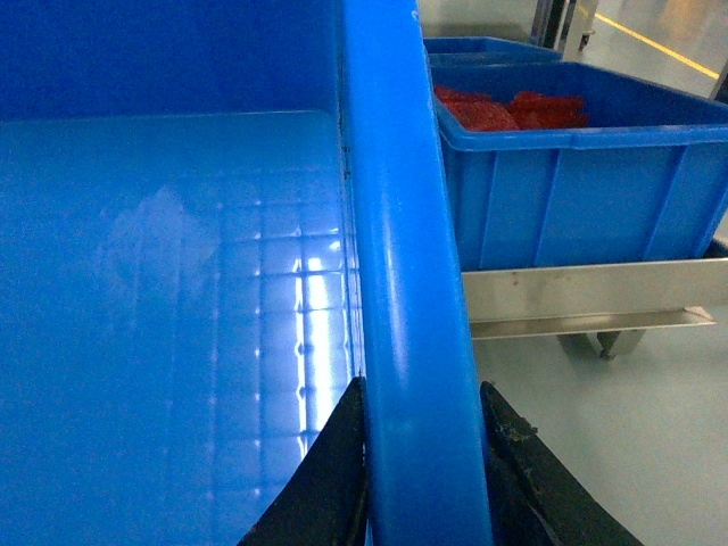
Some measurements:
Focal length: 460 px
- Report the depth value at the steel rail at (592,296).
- 57.9 cm
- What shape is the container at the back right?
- Rectangular, with an open top
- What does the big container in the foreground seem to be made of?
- Smooth, shiny plastic
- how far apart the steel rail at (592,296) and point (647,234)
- 9.7 cm
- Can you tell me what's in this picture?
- A close view over the rim of a large blue bin, with black gripper fingers at the bottom edge and another blue bin holding something red in the background.
